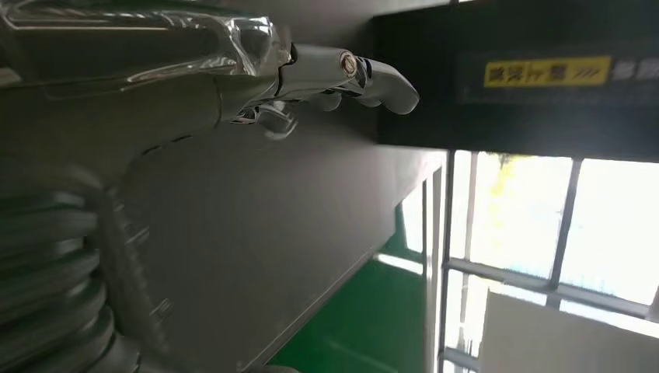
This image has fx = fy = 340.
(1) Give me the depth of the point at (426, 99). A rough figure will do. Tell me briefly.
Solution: 411 millimetres or so.
